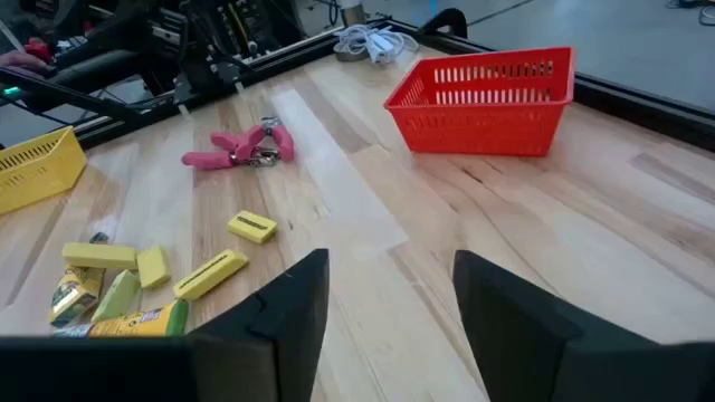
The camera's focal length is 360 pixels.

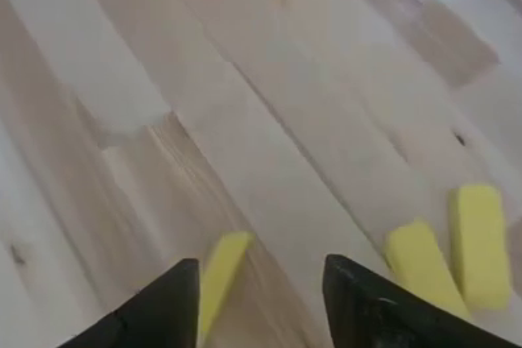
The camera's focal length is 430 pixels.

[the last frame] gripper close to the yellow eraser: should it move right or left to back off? Left
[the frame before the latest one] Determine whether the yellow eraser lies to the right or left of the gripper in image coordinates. Left
